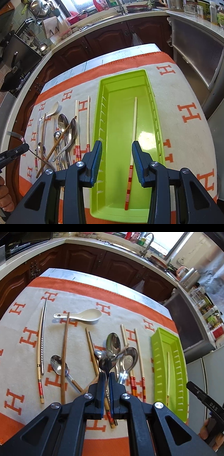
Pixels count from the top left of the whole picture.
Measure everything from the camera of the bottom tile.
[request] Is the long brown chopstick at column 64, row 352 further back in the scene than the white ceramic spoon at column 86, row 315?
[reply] Nope.
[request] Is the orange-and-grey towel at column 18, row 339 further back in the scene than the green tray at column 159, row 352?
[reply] Nope.
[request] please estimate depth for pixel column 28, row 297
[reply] 23.0 centimetres.
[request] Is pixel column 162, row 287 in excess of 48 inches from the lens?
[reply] Nope.
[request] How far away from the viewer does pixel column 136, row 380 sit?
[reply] 24.8 centimetres.
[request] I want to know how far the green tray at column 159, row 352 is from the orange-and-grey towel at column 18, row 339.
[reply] 36.7 centimetres.
